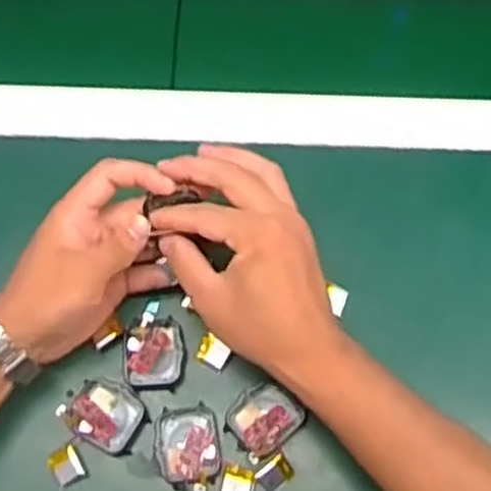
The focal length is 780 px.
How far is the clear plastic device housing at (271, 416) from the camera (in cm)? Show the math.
Edges: (239, 443), (289, 393)
True span ≈ 4.5 cm
Apparent span = sqrt((289 - 239)^2 + (443 - 393)^2) = 71 px
Distance from the camera = focal length * true span / apparent span = 780 * 4.5 / 71 = 49.4 cm
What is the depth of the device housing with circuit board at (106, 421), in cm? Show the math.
Edges: (67, 392), (136, 431)
True span ≈ 5.0 cm
Apparent span = sqrt((136 - 67)^2 + (431 - 392)^2) = 79 px
Distance from the camera = focal length * true span / apparent span = 780 * 5.0 / 79 = 49.4 cm
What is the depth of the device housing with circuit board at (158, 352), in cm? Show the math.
Edges: (156, 318), (156, 388)
True span ≈ 4.5 cm
Apparent span = 388 - 318 = 70 px
Distance from the camera = focal length * true span / apparent span = 780 * 4.5 / 70 = 50.1 cm
